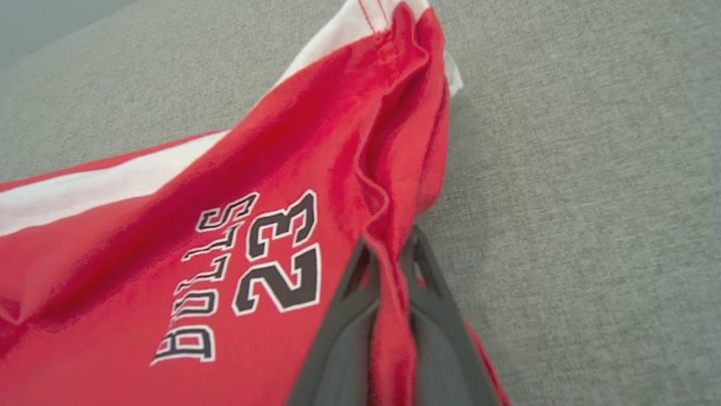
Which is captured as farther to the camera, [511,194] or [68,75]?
[68,75]

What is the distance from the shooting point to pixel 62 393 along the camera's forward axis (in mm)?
127

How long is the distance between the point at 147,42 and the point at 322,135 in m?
0.207

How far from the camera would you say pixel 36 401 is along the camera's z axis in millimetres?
129

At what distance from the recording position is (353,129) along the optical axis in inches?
5.06

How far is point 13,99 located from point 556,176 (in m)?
0.386

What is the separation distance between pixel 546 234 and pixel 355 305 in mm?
80

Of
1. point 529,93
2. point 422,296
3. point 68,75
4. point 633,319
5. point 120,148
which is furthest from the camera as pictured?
point 68,75

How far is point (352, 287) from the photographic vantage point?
0.085m

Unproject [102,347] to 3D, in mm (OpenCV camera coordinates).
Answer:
(-84, 47, 133)

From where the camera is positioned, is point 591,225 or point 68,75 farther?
point 68,75

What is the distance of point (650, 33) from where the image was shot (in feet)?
0.481

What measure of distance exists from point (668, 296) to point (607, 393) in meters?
0.033

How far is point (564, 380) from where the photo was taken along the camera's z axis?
111mm

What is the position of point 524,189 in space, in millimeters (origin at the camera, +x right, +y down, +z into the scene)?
(57, -4, 137)

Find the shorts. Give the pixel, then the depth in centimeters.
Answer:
[98,337], 13.9 centimeters

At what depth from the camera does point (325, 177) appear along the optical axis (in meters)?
0.125

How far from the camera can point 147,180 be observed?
16.9 cm
